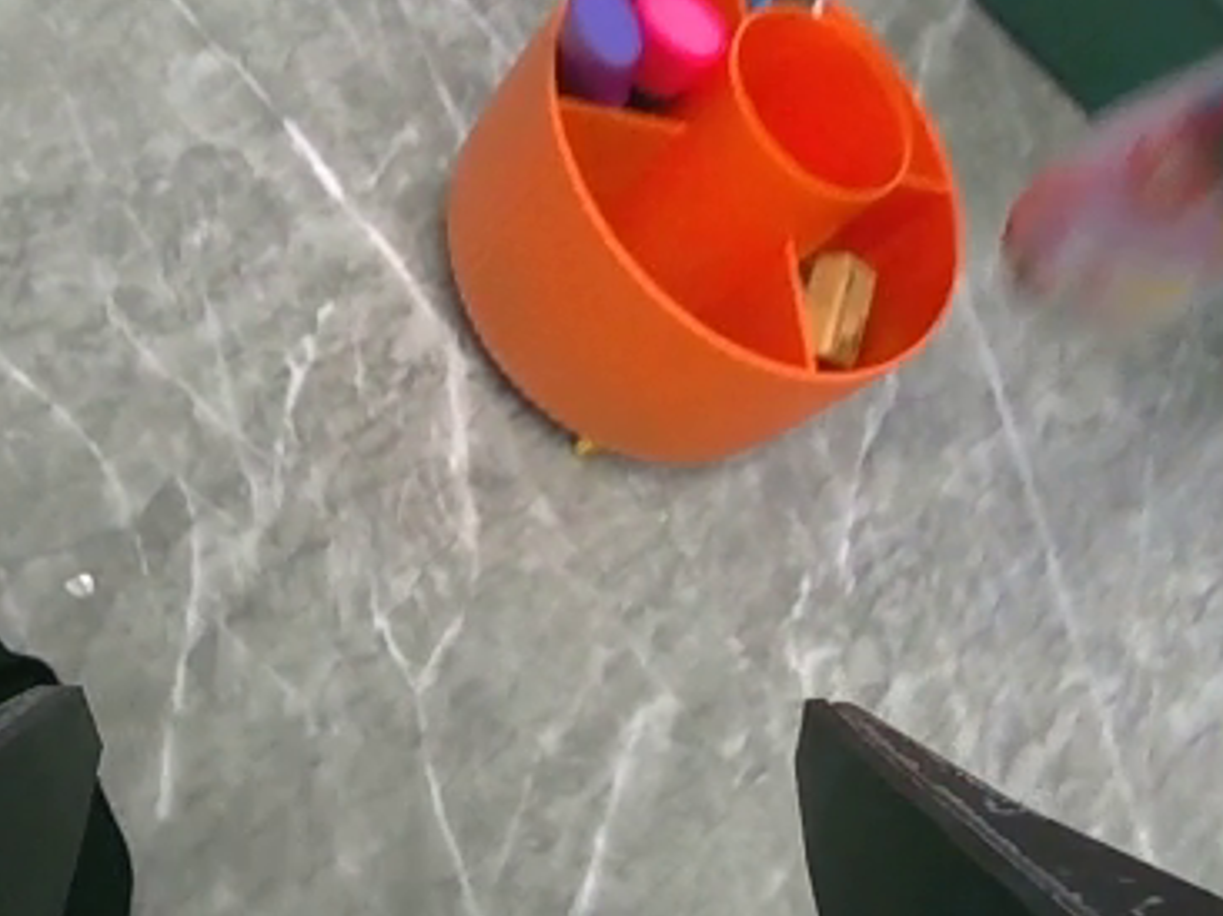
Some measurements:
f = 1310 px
<question>For my lab report, what is the width of the orange container near <686, 369>, in cm? Round it.</question>
<answer>11cm</answer>
<question>Find the depth of the purple-capped marker near <599, 41>. Report lengths in cm. Round it.</question>
<answer>33cm</answer>
<question>How long is the orange container near <686, 369>, as best you can tell, in cm? Round it.</question>
<answer>16cm</answer>
